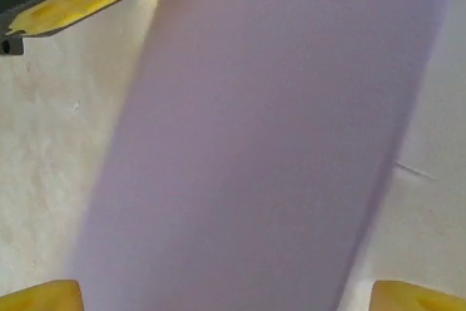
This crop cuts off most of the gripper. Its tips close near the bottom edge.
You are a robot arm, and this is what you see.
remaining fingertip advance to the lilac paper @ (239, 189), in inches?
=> 2.1 inches
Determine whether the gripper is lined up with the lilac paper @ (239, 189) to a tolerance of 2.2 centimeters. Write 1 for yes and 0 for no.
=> 1
